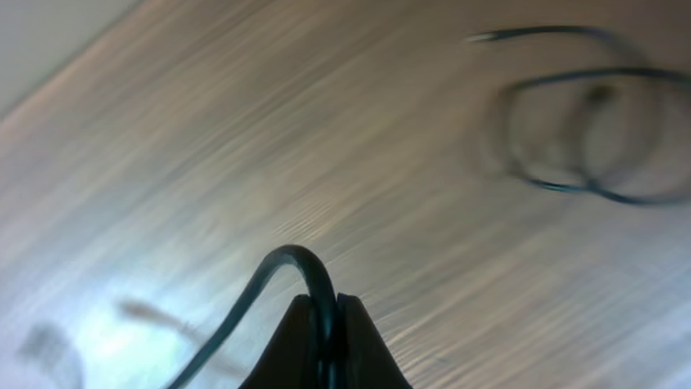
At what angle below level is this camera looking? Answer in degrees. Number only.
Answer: 77
